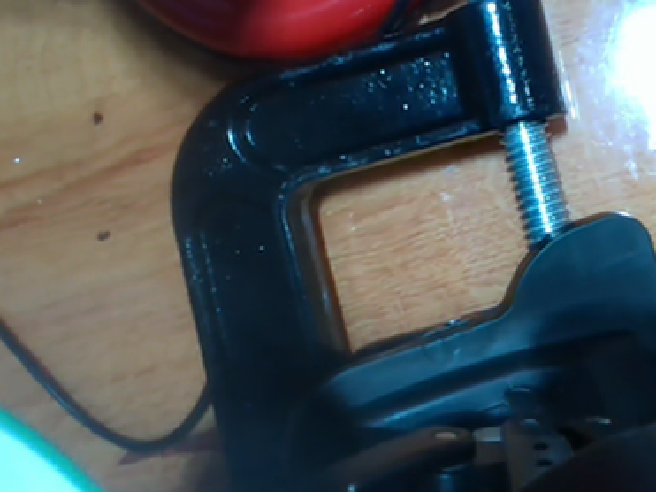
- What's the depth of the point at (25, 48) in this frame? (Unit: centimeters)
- 32.0 centimetres
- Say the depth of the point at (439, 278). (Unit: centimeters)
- 27.1 centimetres
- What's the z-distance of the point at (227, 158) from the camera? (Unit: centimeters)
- 26.0 centimetres
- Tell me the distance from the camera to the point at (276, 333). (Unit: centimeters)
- 26.3 centimetres
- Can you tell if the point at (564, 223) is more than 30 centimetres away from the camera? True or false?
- false
